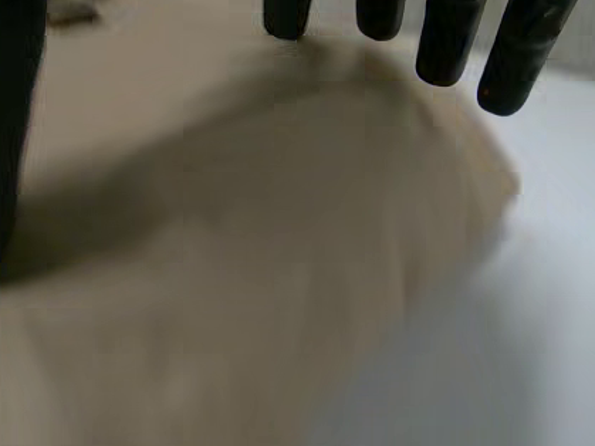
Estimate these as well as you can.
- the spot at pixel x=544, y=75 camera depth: 50.3cm
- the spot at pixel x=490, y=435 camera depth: 23.6cm
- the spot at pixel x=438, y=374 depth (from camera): 25.8cm
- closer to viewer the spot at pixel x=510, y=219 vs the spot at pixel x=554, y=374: the spot at pixel x=554, y=374
